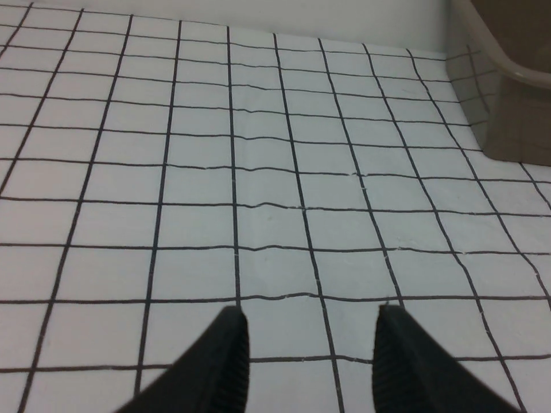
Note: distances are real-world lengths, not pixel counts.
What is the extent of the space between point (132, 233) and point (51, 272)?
0.049 meters

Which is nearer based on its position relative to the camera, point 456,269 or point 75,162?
point 456,269

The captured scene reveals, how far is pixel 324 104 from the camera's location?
45.9 cm

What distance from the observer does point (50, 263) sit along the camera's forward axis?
29.6cm

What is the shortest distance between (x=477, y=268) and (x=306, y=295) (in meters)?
0.117

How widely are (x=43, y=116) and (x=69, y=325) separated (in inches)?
7.59

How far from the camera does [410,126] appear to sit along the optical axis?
451mm

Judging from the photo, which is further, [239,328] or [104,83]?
[104,83]

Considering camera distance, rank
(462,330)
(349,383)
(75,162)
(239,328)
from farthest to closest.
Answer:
(75,162), (462,330), (349,383), (239,328)

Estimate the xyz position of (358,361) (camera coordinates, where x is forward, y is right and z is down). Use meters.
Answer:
(0.271, 0.044, 0.082)

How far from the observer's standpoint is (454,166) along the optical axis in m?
0.412

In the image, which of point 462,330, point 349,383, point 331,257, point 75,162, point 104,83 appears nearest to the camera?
point 349,383

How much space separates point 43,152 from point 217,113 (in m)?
0.132

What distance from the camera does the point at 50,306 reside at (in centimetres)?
27.5

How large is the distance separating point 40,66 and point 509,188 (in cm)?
39.5

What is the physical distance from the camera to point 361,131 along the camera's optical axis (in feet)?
1.427

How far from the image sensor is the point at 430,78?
0.523m

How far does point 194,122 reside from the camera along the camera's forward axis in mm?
415

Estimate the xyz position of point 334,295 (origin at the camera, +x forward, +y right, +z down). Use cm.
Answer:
(30.0, 3.4, 5.2)

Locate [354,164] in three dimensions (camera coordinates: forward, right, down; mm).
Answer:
(398, 61, -32)

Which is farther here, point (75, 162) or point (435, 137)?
point (435, 137)

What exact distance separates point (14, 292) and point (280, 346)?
14.2 cm

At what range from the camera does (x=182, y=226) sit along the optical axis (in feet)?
1.078
